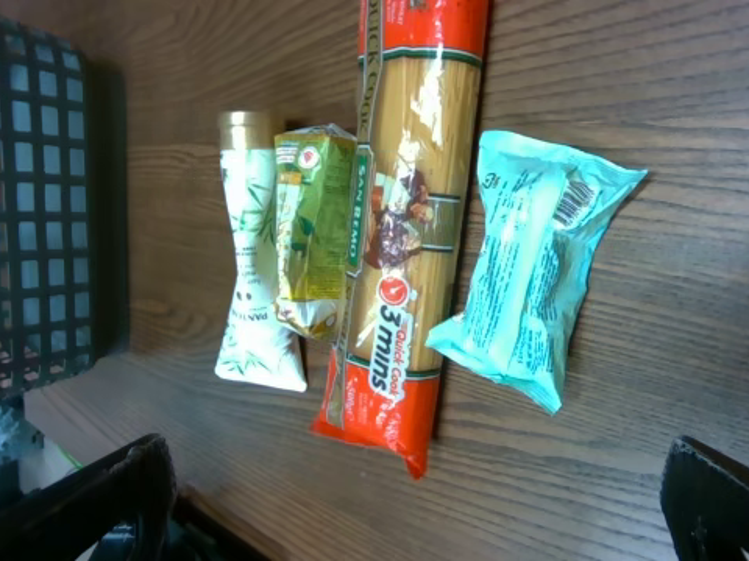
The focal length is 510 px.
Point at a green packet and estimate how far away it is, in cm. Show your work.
Location: (314, 148)
Endpoints: (315, 127), (315, 337)
Size in pixels = 337 - 127 = 210 px
Physical size: about 13.8 cm
Depth = focal length * physical size / size in pixels = 510 * 13.8 / 210 = 33.5 cm
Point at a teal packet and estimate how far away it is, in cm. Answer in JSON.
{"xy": [553, 189], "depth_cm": 24.3}
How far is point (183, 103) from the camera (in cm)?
47.5
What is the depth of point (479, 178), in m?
0.272
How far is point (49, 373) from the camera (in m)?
0.507
